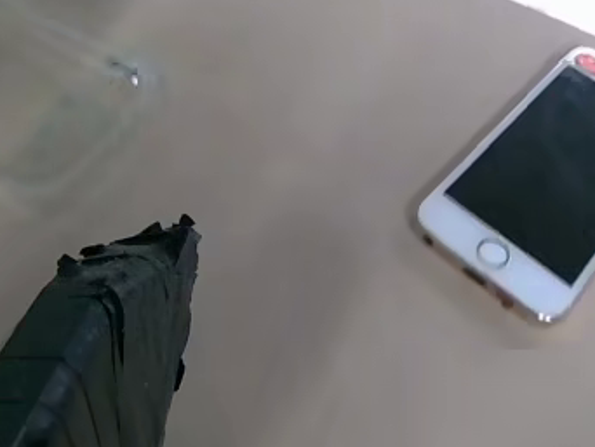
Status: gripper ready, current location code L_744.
**Is point (425, 218) nearer the camera than point (188, 14), or is it the reverse?**
point (425, 218)

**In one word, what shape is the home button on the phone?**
Round

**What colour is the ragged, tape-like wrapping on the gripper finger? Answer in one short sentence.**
The wrapping is black.

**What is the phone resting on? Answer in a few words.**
On a flat, plain surface

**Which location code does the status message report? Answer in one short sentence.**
The reported location code is L_744.

